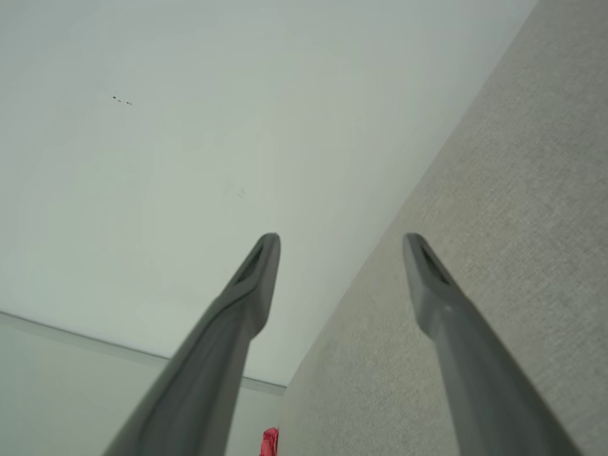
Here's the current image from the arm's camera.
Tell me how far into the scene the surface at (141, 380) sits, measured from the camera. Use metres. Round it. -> 0.96 m
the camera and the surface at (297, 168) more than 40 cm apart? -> yes
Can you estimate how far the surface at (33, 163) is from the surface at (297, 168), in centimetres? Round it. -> 57 cm
